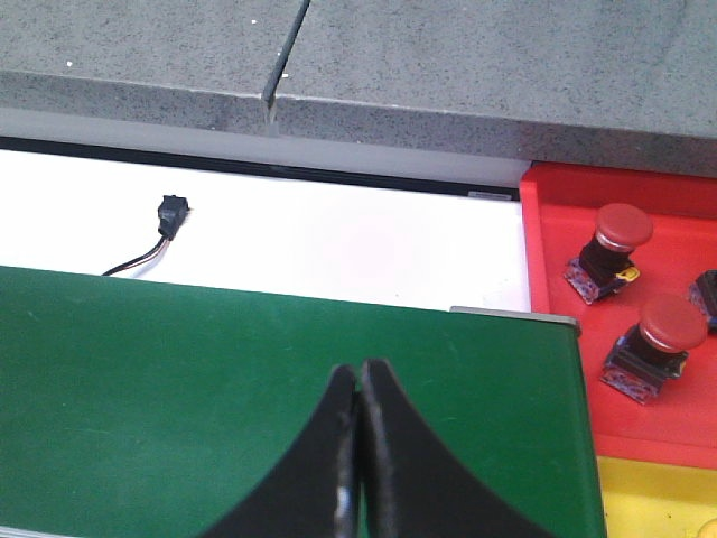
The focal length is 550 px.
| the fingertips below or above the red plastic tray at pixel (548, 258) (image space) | below |
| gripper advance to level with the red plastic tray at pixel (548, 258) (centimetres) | 32.7 |
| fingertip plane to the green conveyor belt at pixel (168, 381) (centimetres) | 16.6 |
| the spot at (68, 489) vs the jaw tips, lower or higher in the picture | lower |
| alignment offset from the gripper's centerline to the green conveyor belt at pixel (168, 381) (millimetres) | 108 to the left / 103 down |
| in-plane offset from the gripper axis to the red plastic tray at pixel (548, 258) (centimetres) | 15.3 to the right / 9.0 down |
